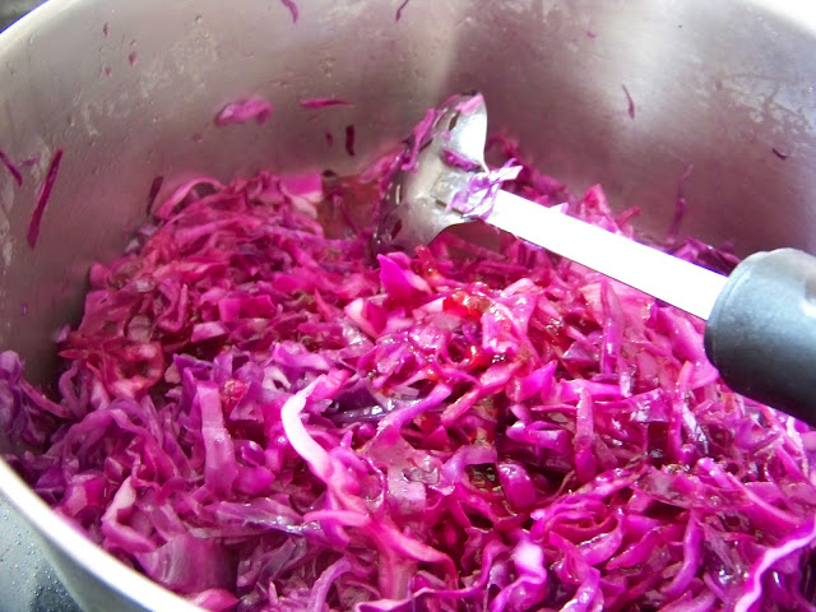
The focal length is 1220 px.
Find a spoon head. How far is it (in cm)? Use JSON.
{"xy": [435, 175], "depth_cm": 46.2}
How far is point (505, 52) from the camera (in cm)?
48.9
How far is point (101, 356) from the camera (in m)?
0.423
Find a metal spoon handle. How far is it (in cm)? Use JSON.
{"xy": [610, 253], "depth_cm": 39.0}
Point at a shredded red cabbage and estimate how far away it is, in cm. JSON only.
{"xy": [43, 198], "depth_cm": 41.3}
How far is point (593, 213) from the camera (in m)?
0.478
